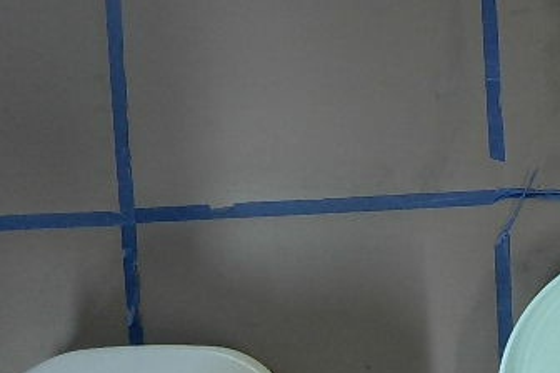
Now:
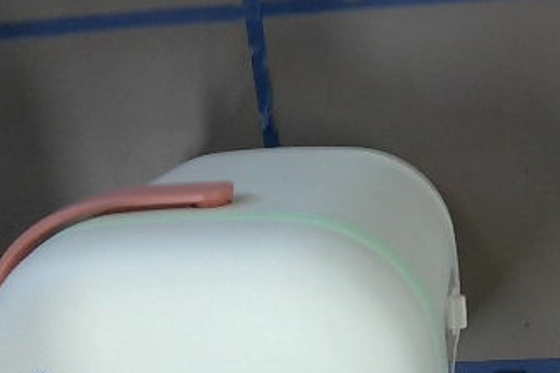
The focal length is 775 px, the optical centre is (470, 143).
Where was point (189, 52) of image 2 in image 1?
[66, 253]
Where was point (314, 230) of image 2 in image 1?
out of view
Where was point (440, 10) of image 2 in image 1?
[294, 222]
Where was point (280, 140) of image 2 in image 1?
[144, 337]
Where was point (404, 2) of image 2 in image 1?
[262, 214]
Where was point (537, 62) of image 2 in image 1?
[378, 268]
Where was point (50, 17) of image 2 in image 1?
out of view
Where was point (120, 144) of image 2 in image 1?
out of view
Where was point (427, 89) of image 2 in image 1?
[280, 290]
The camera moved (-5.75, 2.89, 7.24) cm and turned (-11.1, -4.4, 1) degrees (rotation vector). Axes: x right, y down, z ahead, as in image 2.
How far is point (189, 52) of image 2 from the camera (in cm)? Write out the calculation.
Same point in image 1: (66, 253)
Lens distortion: small
With the camera's turn undone = (66, 253) rotated by (11.1, 4.4, -1) degrees = (143, 107)
Disparity in y = 107 − 52 = 55 px
Pixels from centre = 107 − 143 = -36 px
Depth = (focal length × move down − pixels from centre × move ahead) / disparity = (775 × 2.89 − (-36) × 7.24) / 55 = (2239.75 − (-260.64)) / 55 = 2500.39 / 55 = 45.5 cm
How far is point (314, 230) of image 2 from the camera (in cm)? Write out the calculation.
Same point in image 1: out of view, so can't triangulate
Depth by eye ≈ 30.4 cm
